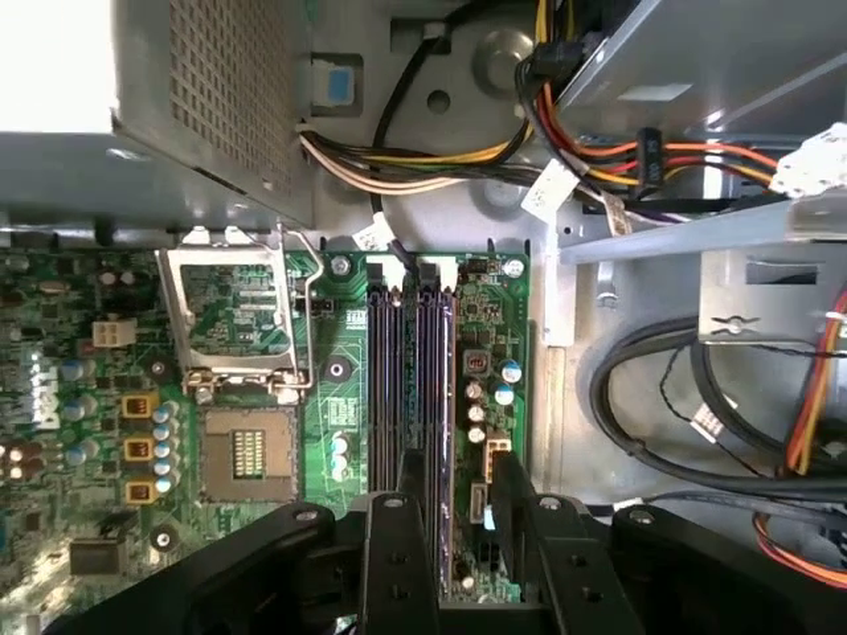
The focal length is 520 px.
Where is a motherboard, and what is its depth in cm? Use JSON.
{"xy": [136, 459], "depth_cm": 21.5}
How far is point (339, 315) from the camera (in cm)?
22.0
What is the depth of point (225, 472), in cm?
22.2
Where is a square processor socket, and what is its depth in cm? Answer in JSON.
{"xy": [248, 443], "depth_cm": 22.2}
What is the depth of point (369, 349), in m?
0.216
